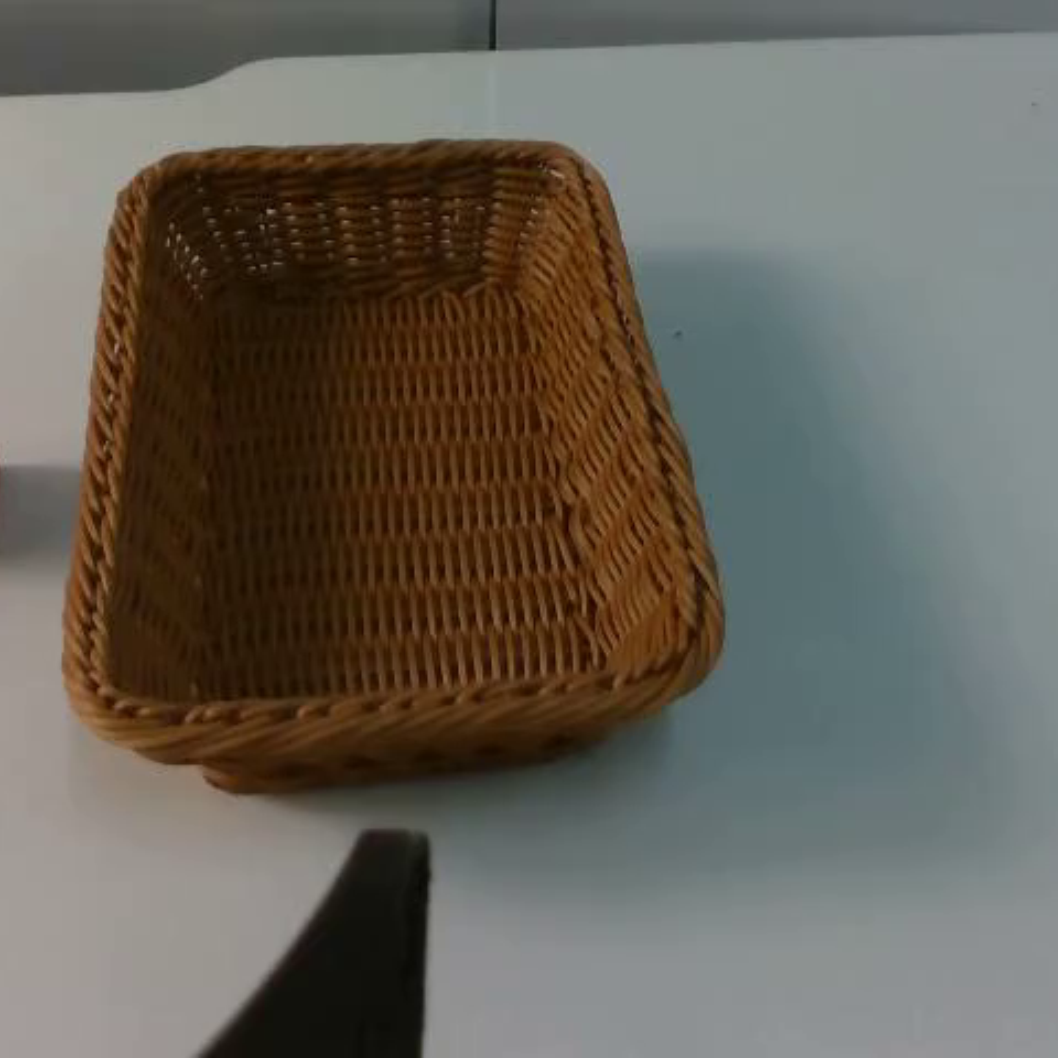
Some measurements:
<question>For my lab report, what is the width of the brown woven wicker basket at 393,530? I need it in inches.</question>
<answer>Measured across, the brown woven wicker basket at 393,530 comes to 7.8 in.</answer>
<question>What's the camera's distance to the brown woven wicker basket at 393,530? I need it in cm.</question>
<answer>Relative to the camera, the brown woven wicker basket at 393,530 sits at a depth of 51.1 cm.</answer>
